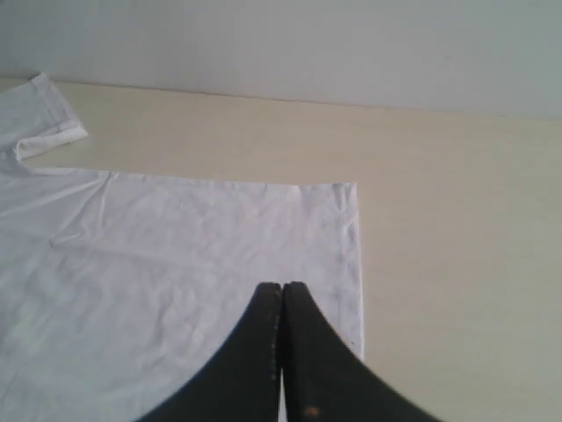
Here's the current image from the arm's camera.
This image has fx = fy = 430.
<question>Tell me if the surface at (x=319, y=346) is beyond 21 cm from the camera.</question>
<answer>nope</answer>
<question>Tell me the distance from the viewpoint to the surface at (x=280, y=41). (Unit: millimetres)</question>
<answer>508 mm</answer>
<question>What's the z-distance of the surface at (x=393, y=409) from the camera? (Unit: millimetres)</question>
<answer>63 mm</answer>
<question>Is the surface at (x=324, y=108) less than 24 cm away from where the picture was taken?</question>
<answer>nope</answer>
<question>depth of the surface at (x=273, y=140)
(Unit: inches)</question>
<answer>21.4 in</answer>
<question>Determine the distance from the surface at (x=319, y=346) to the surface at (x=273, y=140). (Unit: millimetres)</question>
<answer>471 mm</answer>
